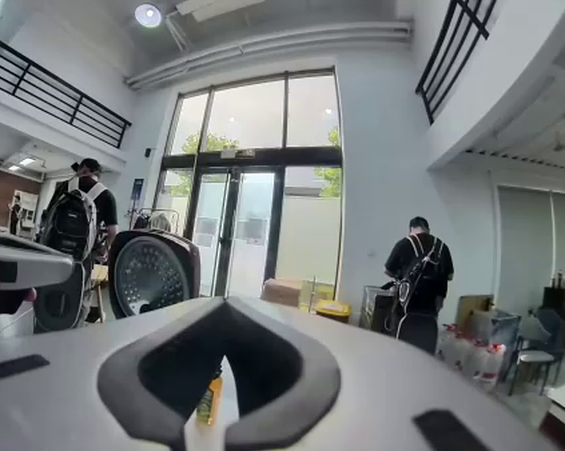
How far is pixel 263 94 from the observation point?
3.454 m

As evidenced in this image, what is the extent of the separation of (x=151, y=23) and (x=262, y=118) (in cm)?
289.2

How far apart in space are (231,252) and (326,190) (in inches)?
70.57

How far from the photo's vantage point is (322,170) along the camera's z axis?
10.367 ft

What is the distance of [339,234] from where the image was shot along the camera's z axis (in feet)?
9.769

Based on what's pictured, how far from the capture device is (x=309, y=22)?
2.750 m

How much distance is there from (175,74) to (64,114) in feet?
8.292

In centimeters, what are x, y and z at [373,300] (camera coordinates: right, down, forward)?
(87.3, 71.1, 189.3)

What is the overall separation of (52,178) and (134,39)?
14.752ft

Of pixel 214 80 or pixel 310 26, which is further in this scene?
pixel 214 80

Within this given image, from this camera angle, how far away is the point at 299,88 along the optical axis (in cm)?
332.9

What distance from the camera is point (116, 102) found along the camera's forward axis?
310.9 cm

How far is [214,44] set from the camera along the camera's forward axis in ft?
10.304

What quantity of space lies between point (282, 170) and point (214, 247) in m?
1.728

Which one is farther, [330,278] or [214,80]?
[214,80]

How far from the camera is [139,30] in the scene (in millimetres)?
2622

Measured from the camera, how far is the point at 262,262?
314.2cm

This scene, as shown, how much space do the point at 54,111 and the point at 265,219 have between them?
449.4cm

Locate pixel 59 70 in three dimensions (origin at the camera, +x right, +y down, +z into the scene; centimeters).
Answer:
(-398.4, -290.8, 158.2)

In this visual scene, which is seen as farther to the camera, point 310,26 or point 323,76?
point 323,76

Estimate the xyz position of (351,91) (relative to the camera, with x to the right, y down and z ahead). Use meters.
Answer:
(1.227, -2.103, 2.897)
